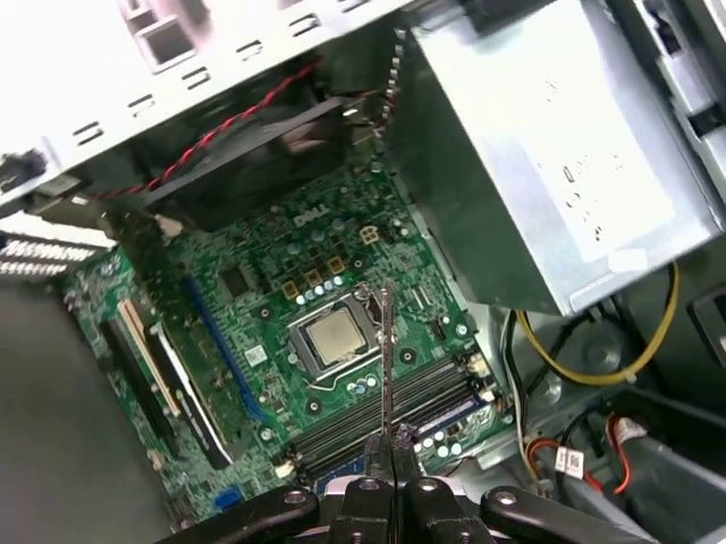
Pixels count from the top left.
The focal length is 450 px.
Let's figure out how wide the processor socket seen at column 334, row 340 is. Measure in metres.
About 0.057 m.

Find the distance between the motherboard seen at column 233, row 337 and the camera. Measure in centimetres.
About 31.9 cm.

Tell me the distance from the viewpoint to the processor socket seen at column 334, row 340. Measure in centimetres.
About 31.6 cm.

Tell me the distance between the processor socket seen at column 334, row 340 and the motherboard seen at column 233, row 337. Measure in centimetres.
About 7.2 cm.

